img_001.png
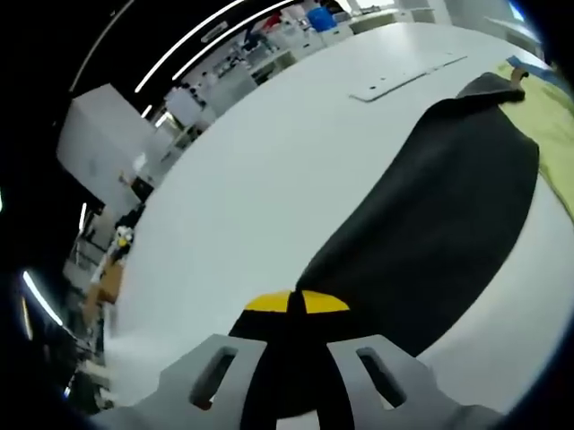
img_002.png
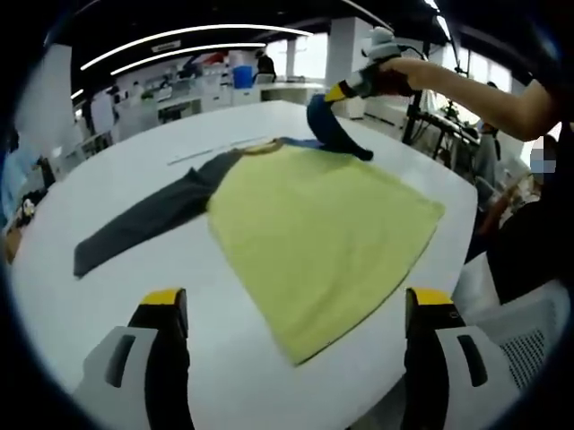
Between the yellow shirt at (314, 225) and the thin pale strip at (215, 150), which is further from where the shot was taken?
thin pale strip
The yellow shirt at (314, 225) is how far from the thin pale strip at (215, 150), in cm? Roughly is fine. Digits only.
34
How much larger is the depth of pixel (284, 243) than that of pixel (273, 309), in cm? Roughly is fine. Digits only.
6
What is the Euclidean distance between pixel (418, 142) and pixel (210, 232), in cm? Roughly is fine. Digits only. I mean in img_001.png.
26
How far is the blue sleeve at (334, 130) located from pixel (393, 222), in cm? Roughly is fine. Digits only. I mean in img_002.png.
23
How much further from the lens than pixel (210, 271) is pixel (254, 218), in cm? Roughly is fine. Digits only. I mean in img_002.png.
7
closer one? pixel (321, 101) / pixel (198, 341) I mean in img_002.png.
pixel (198, 341)
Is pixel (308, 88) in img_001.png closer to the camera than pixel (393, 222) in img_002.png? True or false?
False.
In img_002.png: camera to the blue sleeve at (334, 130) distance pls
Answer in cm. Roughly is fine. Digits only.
38
